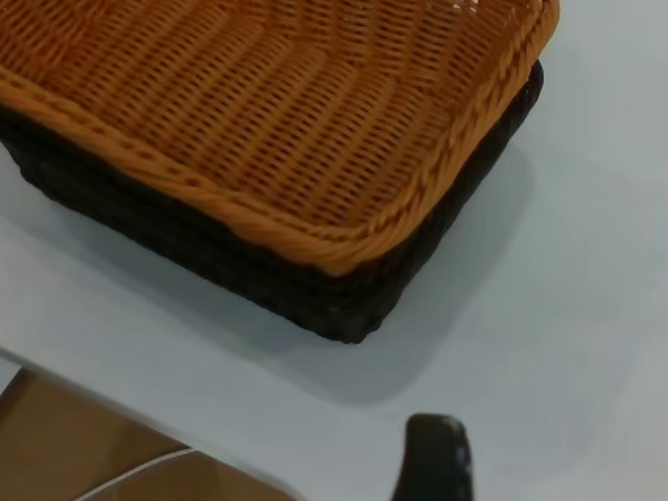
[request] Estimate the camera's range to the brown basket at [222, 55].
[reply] About 59.0 cm.
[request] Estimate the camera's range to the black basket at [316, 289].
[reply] About 44.8 cm.
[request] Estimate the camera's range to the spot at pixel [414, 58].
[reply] About 55.2 cm.
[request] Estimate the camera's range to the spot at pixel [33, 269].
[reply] About 56.5 cm.
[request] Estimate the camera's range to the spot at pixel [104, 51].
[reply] About 59.3 cm.
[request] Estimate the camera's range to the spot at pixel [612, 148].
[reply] About 58.6 cm.
